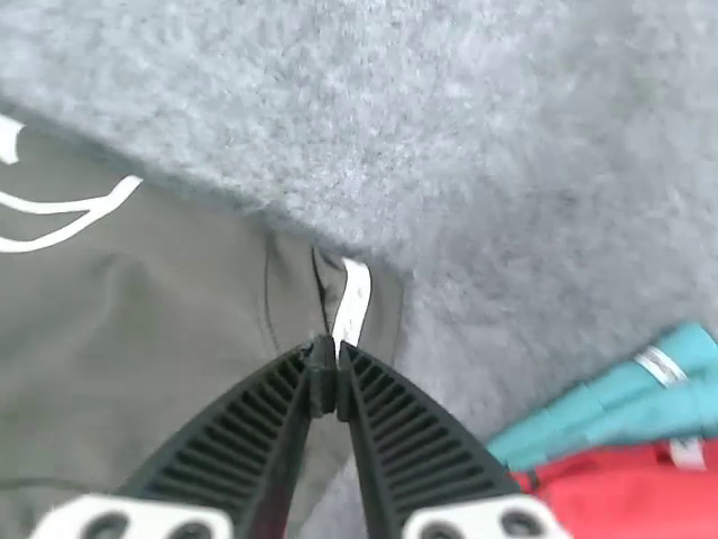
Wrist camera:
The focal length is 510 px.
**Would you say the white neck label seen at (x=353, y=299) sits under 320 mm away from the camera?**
yep

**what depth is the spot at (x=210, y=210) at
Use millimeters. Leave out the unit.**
196

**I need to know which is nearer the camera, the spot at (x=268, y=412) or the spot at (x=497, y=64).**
spot at (x=268, y=412)

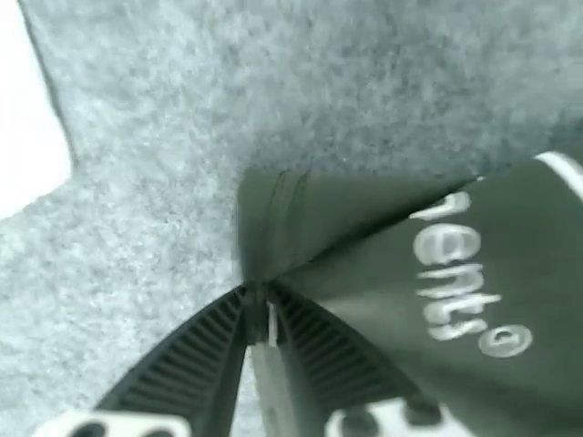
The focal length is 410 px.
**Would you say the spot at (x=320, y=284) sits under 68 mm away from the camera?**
nope

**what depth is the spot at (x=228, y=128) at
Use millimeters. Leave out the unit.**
132

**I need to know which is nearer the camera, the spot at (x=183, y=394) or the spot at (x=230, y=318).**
spot at (x=183, y=394)

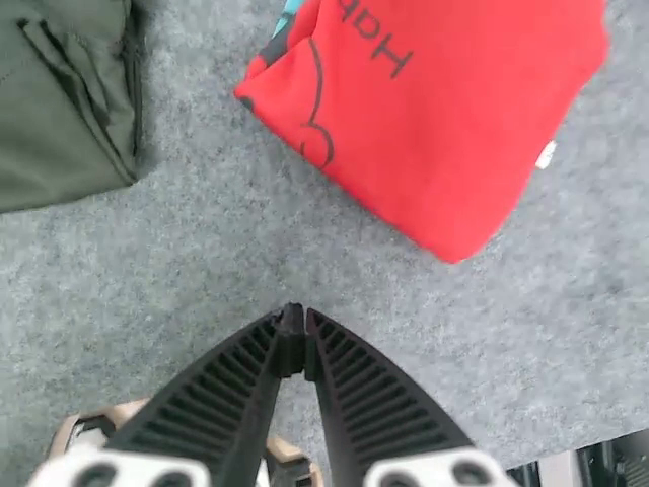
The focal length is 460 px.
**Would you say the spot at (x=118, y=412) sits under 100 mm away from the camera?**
nope

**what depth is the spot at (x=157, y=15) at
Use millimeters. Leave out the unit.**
229

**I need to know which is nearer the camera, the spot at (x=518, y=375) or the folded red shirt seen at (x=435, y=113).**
folded red shirt seen at (x=435, y=113)

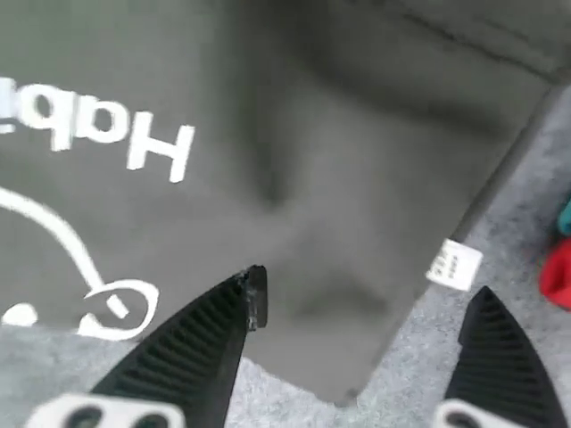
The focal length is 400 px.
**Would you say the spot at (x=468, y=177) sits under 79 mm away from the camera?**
nope

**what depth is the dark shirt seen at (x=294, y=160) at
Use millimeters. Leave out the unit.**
147

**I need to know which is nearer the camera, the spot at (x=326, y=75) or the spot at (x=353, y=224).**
spot at (x=326, y=75)

